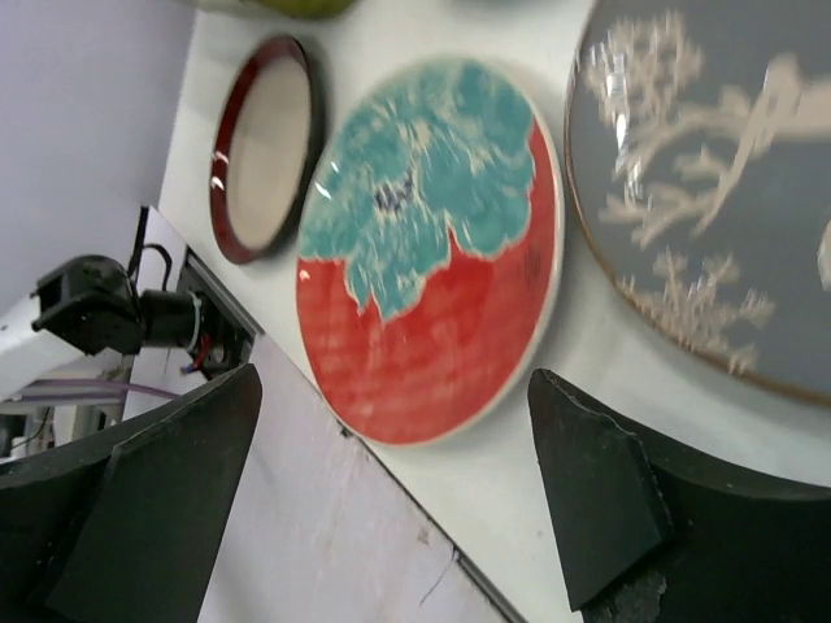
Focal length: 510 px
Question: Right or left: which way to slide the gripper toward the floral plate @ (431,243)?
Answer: Right

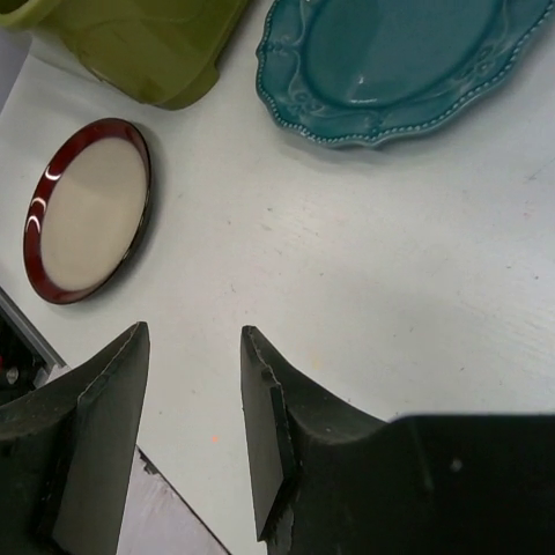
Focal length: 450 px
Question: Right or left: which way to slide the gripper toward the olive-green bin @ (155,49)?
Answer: Left

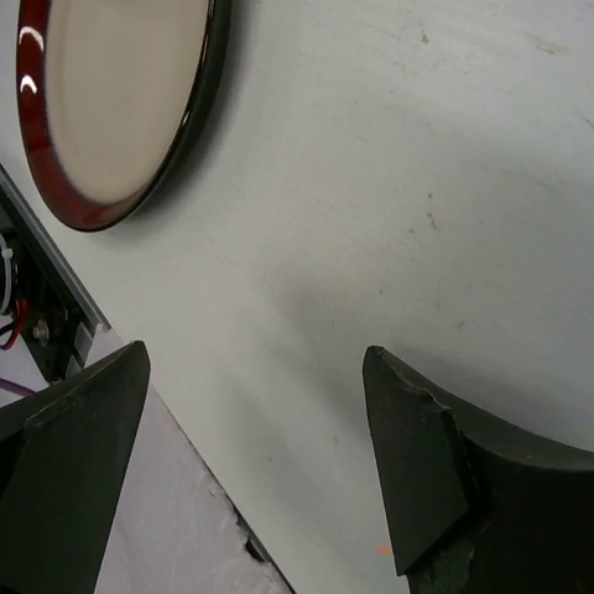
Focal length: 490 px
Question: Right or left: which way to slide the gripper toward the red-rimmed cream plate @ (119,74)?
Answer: Left

